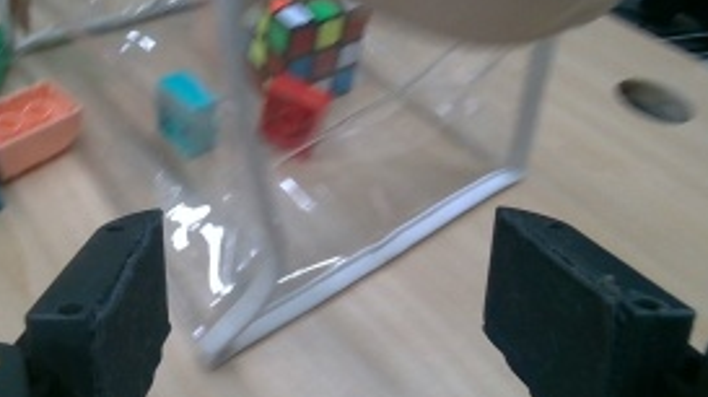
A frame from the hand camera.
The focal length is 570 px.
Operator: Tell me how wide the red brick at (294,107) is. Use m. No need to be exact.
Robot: To grasp the red brick at (294,107), the gripper must open about 0.03 meters.
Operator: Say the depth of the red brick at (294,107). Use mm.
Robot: The z-distance from the camera to the red brick at (294,107) is 289 millimeters.
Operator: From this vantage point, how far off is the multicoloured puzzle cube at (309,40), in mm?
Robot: From where the picture was taken, the multicoloured puzzle cube at (309,40) is about 298 millimeters away.
